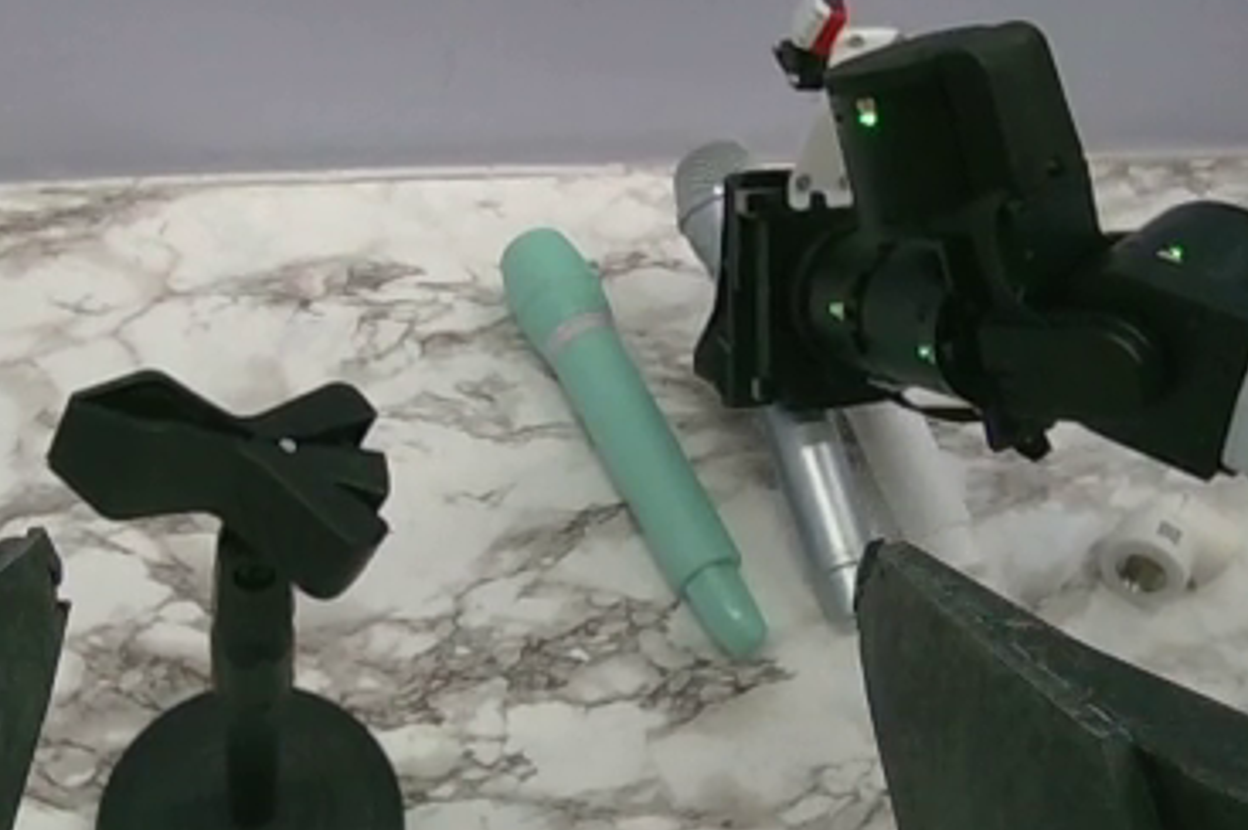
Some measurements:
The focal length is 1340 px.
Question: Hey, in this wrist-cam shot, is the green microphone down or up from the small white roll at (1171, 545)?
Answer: up

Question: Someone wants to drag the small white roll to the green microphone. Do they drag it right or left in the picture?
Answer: left

